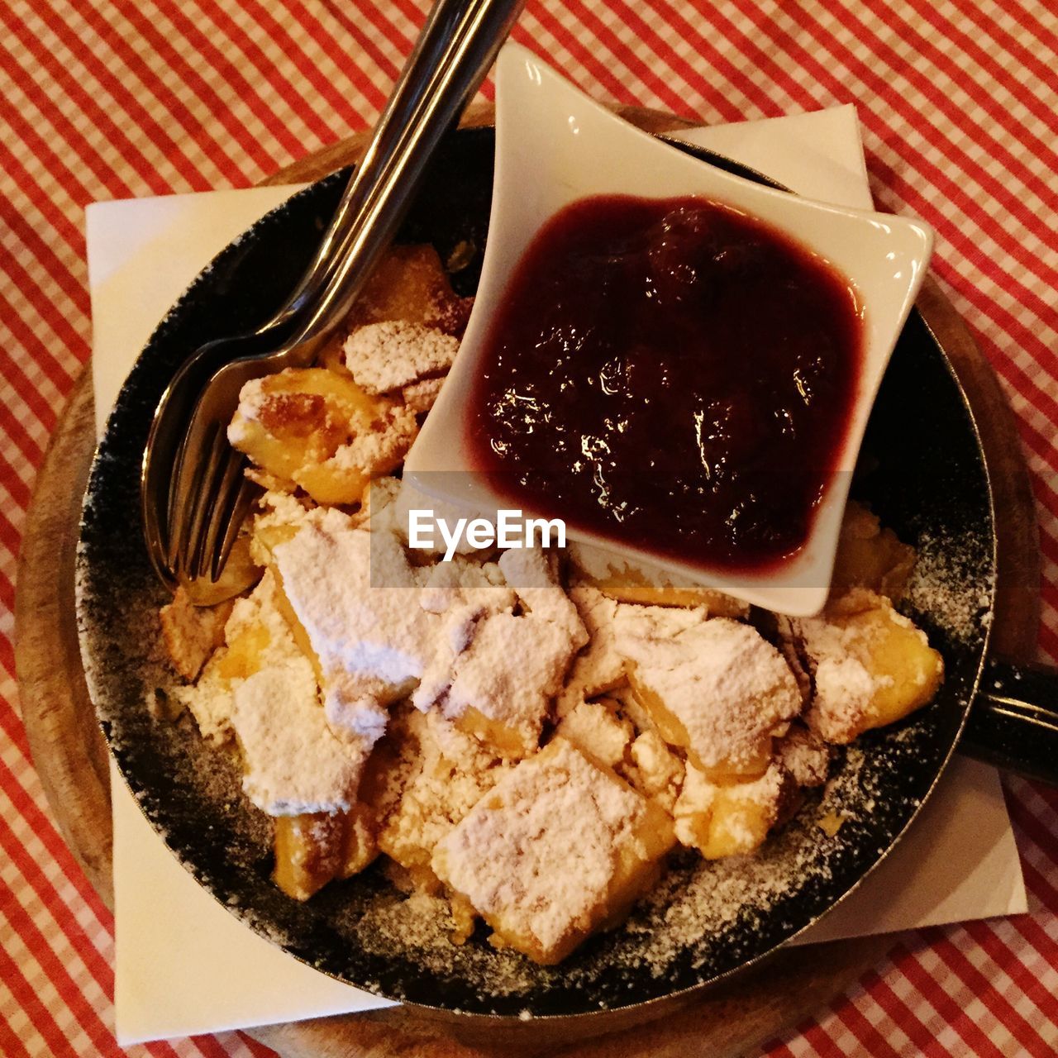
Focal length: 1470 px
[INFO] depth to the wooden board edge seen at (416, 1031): 37 cm
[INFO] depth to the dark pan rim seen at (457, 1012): 34 cm
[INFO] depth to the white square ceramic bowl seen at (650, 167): 33 cm
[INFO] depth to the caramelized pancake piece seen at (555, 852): 33 cm
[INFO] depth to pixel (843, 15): 44 cm
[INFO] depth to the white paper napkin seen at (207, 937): 36 cm
